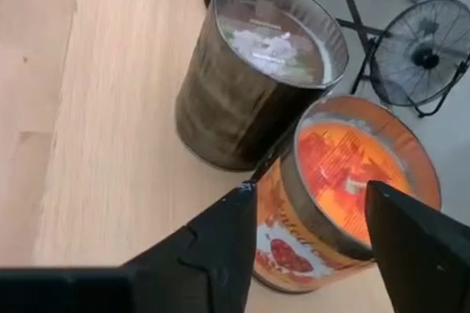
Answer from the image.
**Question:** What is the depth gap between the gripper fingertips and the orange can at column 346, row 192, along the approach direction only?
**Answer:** Looks like 43 mm.

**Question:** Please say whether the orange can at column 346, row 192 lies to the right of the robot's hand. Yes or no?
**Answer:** yes

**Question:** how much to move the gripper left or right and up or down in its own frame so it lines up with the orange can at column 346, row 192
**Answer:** You'd move 20 mm to the right and 24 mm down.

